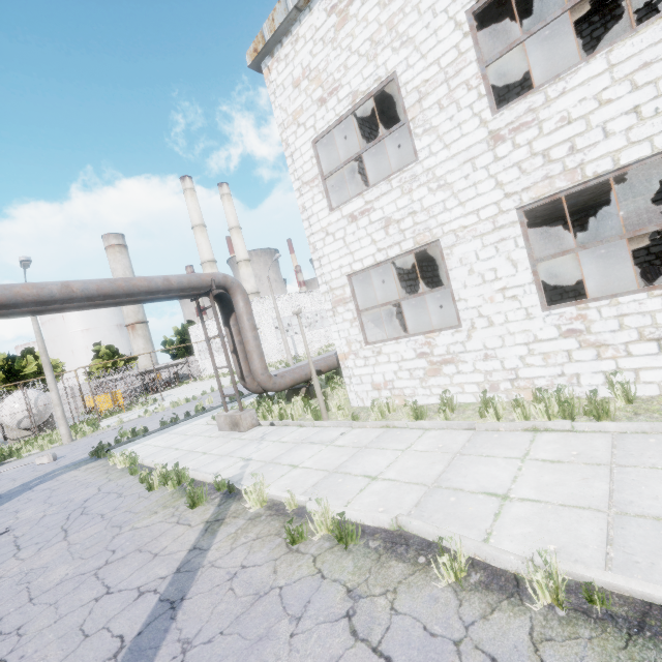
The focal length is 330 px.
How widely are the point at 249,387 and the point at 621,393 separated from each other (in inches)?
416

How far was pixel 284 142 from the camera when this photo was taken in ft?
33.4

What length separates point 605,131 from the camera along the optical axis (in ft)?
18.1

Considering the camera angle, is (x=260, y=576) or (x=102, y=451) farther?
(x=102, y=451)

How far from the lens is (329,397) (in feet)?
41.3

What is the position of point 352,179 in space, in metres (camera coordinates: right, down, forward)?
(0.78, -5.60, 12.23)

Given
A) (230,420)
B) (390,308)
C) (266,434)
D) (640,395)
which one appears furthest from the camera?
(390,308)

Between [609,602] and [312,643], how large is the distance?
236 centimetres

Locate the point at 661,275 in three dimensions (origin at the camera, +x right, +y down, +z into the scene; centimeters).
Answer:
(883, -148, 884)

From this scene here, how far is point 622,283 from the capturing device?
927cm

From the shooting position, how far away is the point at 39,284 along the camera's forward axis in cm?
773

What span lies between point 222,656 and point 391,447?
4187 mm

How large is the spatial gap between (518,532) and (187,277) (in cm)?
1012

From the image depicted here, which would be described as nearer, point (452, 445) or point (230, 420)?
point (452, 445)

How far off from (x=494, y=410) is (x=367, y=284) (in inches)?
255

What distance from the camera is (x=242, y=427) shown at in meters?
10.8

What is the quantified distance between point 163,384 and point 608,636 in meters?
48.5

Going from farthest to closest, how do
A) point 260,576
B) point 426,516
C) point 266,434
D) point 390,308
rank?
1. point 390,308
2. point 266,434
3. point 426,516
4. point 260,576

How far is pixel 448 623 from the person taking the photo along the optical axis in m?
2.70

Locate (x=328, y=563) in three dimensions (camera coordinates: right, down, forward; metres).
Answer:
(-0.03, 2.63, 3.76)

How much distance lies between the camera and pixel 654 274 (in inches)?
356

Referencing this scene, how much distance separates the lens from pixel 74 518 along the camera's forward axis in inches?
281

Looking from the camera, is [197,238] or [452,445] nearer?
[452,445]
